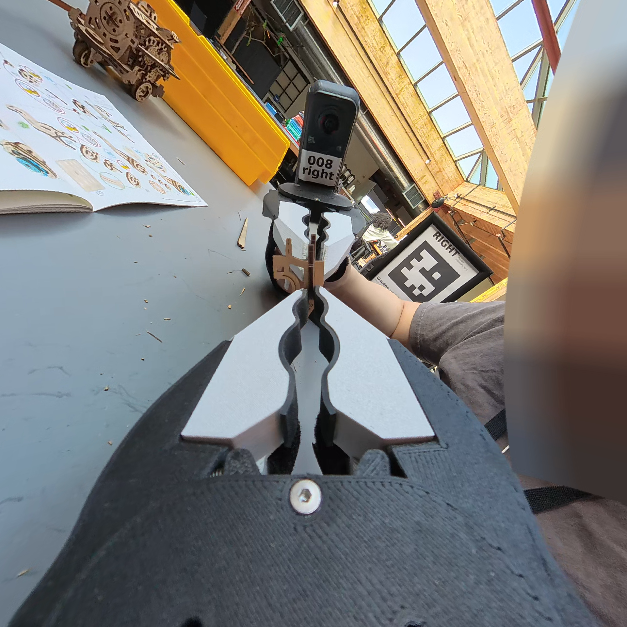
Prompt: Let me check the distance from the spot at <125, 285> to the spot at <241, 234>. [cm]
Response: 19.0 cm

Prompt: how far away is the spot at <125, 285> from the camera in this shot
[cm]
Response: 15.2 cm

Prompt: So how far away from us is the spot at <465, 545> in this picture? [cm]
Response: 4.4 cm

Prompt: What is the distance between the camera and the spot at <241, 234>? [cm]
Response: 32.3 cm

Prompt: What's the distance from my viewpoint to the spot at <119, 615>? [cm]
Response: 3.8 cm

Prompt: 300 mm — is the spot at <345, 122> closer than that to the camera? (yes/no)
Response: yes

